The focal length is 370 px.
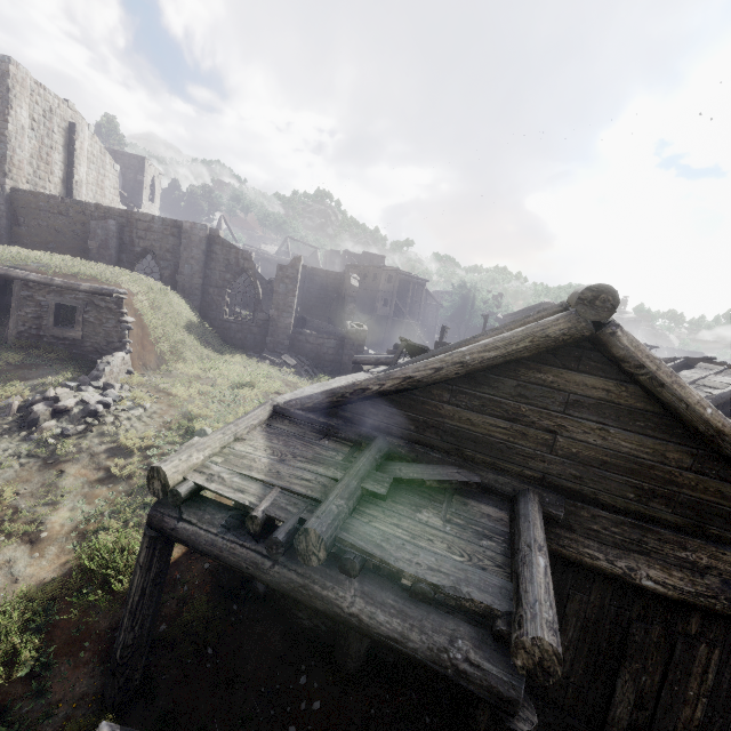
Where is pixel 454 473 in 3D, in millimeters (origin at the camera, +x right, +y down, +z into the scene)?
(1248, 1522, 5152)

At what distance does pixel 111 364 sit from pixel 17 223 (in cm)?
1452

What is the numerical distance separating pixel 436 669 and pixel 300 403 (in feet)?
13.6

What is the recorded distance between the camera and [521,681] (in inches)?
126

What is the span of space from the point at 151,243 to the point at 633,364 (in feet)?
76.6

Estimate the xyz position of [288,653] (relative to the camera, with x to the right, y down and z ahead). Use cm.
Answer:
(-130, 486, 616)

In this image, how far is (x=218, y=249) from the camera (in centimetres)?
2116

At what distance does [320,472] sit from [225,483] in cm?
123

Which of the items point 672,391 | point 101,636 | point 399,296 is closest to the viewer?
point 672,391

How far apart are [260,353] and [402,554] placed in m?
19.3

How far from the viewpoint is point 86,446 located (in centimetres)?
951

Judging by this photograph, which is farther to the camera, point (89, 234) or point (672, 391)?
point (89, 234)

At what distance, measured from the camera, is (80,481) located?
8.62 m

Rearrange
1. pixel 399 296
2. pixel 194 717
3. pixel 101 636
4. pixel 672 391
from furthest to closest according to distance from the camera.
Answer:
pixel 399 296, pixel 101 636, pixel 194 717, pixel 672 391

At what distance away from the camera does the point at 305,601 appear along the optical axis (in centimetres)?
391

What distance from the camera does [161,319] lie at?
15609 millimetres

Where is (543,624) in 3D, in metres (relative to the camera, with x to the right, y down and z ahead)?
(1.56, 2.27, 3.21)

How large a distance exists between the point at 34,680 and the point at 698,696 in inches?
351

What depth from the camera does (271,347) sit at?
22.4 m

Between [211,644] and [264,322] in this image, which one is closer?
[211,644]

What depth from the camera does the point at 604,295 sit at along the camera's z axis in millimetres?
4227

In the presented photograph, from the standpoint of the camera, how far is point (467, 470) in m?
5.42

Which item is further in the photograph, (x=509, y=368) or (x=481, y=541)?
(x=509, y=368)
